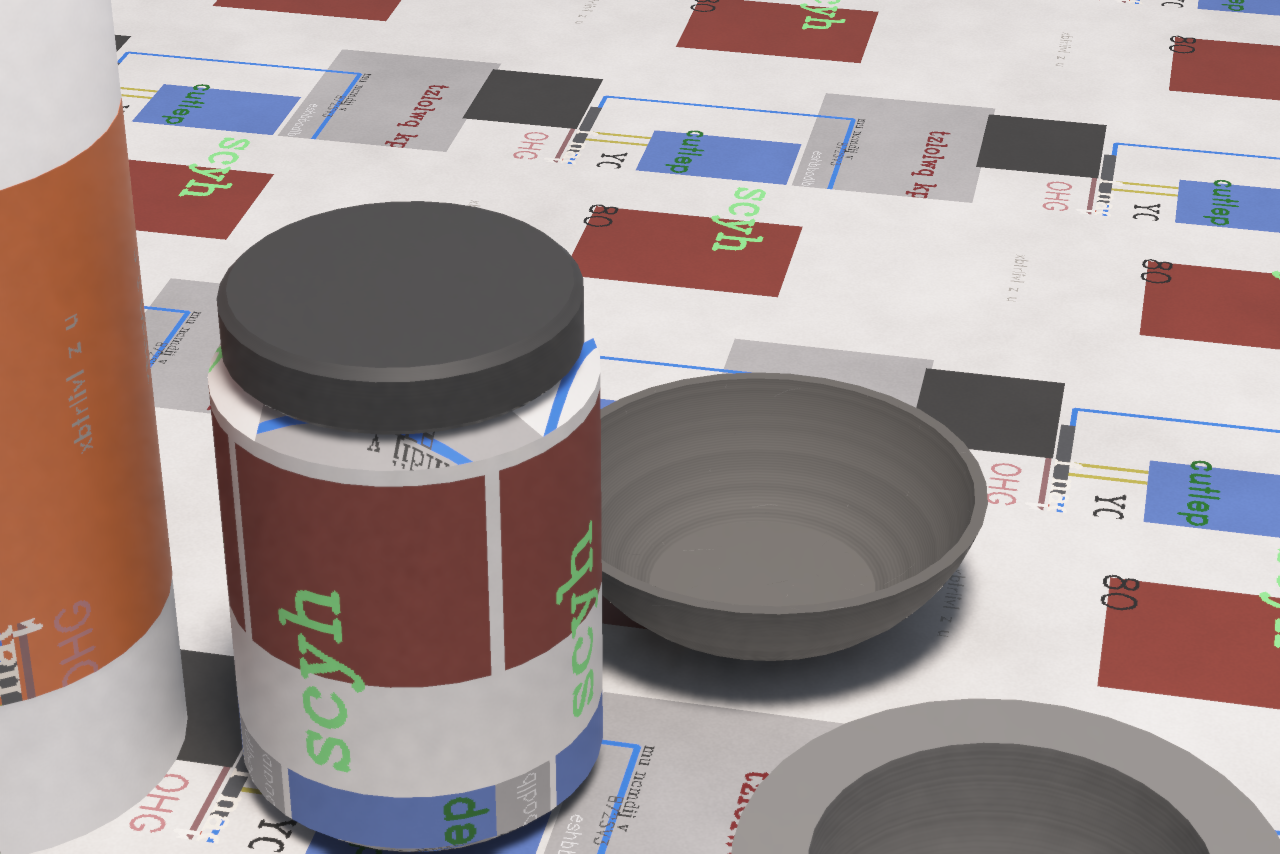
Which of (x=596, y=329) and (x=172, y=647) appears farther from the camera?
(x=596, y=329)

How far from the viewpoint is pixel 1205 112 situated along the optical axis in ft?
2.97

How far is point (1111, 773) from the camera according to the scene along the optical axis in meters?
0.54

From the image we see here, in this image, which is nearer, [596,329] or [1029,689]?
[1029,689]

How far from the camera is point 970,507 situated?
2.128 ft

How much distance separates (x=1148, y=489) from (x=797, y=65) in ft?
0.90

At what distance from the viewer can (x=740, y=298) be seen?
79.7 centimetres

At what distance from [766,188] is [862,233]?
4.1 centimetres

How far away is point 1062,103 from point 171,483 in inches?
13.74

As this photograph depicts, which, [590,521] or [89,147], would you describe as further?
[590,521]

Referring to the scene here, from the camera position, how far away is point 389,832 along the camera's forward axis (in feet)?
1.90

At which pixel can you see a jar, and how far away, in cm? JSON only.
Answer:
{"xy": [411, 521], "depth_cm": 53.8}

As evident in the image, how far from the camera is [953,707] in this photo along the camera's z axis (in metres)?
0.55

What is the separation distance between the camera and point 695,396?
693 millimetres

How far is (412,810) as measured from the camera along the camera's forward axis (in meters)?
0.58

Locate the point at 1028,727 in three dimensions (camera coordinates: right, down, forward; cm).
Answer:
(7.7, 6.0, 54.9)

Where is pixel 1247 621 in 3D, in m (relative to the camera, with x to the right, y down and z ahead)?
(0.146, 0.047, 0.661)

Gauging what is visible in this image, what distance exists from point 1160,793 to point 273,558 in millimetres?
181
